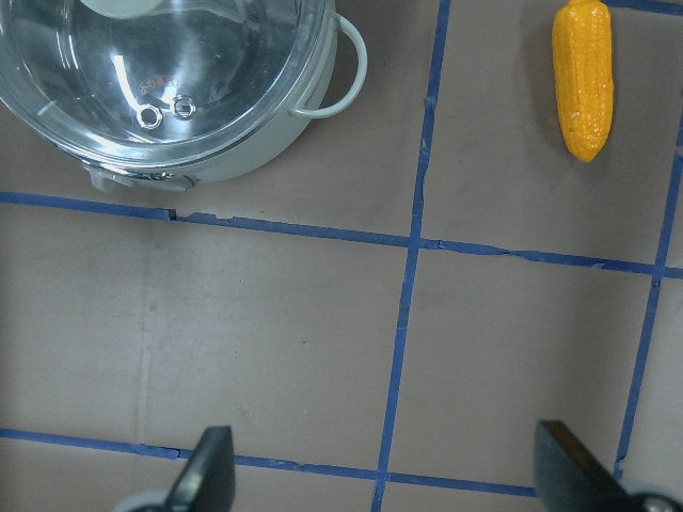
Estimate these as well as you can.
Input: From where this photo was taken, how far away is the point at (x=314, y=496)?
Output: 19.6 inches
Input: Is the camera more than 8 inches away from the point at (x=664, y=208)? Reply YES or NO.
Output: YES
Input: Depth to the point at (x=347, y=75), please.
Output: 17.9 inches
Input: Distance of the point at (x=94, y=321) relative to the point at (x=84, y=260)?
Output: 2.3 inches
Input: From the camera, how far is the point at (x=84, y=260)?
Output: 18.6 inches
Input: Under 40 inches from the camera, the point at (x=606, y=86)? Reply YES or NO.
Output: YES
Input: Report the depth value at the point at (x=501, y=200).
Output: 18.4 inches
